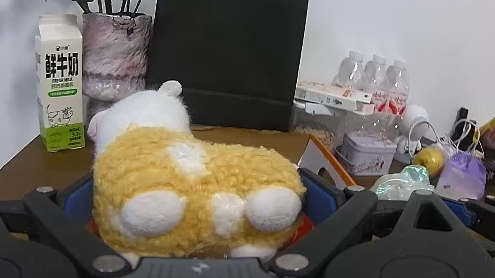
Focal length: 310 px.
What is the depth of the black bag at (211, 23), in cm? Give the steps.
Real span ~ 24.5 cm
Edge pixels: (154, 15), (303, 36)
Span in the image = sqrt((303 - 154)**2 + (36 - 15)**2) = 150 px
Depth = focal length * real span / span in the image = 310 * 24.5 / 150 = 50.6 cm
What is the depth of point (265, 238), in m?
0.105
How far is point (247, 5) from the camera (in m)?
0.487
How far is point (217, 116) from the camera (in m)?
0.528
